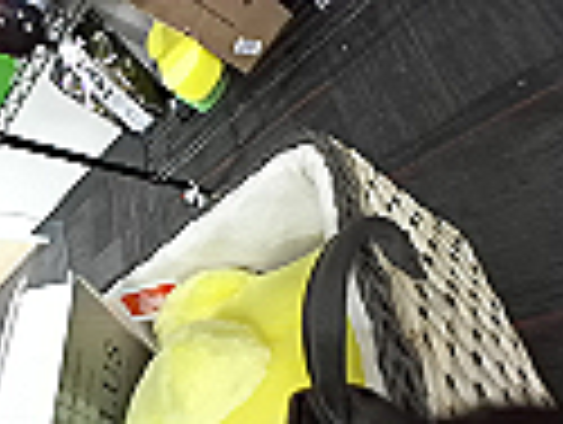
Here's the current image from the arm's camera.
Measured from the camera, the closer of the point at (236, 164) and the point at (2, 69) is the point at (2, 69).
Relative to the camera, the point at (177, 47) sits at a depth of seventy-eight centimetres.
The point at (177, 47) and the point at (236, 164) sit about forty centimetres from each other.
